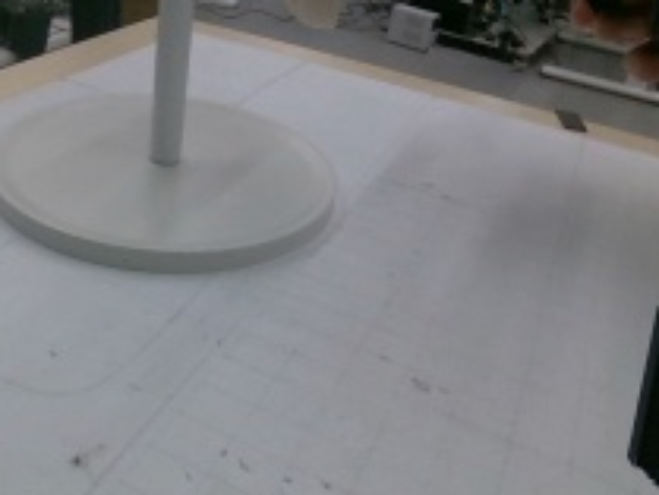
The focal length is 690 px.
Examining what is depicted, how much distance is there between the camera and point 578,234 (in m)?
0.461

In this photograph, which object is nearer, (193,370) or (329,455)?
(329,455)

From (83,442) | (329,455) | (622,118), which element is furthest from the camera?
(622,118)

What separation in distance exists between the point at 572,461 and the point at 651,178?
35.5 centimetres

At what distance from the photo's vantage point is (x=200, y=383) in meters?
0.277

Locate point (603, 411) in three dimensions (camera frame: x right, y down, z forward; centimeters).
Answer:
(11.9, 7.2, 31.4)

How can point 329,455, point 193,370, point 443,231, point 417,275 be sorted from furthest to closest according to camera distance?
1. point 443,231
2. point 417,275
3. point 193,370
4. point 329,455

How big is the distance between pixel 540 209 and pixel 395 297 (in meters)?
0.171

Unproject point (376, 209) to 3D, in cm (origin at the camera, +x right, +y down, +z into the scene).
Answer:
(2.8, -2.3, 43.8)

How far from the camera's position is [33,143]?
40.2 centimetres

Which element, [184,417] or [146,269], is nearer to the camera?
[184,417]

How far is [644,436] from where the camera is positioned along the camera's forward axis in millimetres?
94

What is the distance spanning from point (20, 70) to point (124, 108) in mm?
136

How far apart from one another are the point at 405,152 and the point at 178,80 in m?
0.200

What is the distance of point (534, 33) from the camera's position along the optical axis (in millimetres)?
3636

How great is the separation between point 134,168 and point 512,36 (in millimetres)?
3419

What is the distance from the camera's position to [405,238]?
0.413m

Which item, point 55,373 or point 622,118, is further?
point 622,118

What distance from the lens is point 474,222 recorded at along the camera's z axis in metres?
0.448

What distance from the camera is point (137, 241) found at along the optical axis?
0.334m

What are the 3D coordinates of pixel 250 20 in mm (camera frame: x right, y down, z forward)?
(-392, -1100, 3374)

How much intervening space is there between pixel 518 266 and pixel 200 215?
0.607 ft

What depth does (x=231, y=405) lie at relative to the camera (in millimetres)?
270
